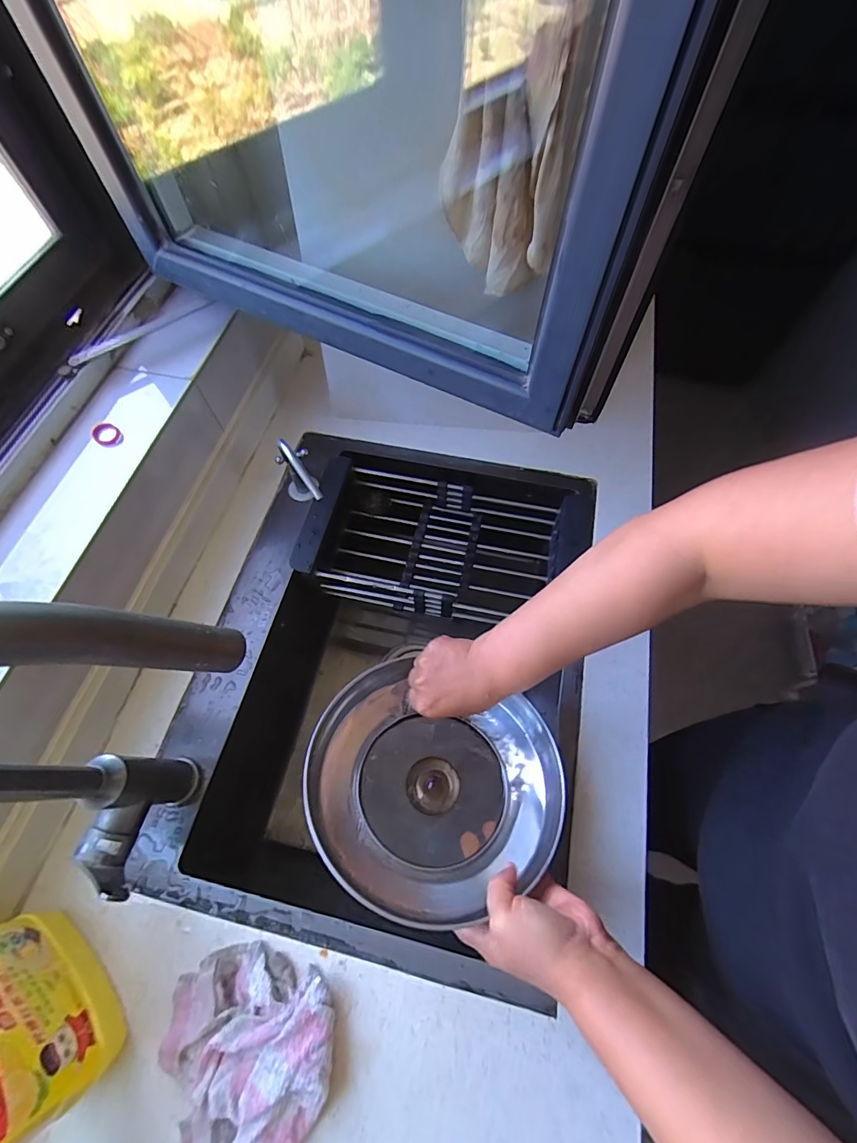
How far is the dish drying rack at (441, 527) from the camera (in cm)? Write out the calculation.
Edge pixels: (310, 507), (580, 554)
Actual size ≈ 40.0 cm
Size in pixels = √((580 − 310)² + (554 − 507)²) = 274 px
Focal length ≈ 450 px
Depth = focal length × actual size / size in pixels = 450 × 40.0 / 274 = 65.7 cm
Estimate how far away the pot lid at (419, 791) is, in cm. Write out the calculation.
Edge pixels: (410, 652), (410, 928)
Actual size ≈ 27.6 cm
Size in pixels = 928 − 652 = 276 px
Depth = focal length × actual size / size in pixels = 450 × 27.6 / 276 = 45.0 cm
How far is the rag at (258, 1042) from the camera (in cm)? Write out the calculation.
Edge pixels: (246, 942), (246, 1142)
Actual size ≈ 16.7 cm
Size in pixels = 1142 − 942 = 200 px
Depth = focal length × actual size / size in pixels = 450 × 16.7 / 200 = 37.6 cm
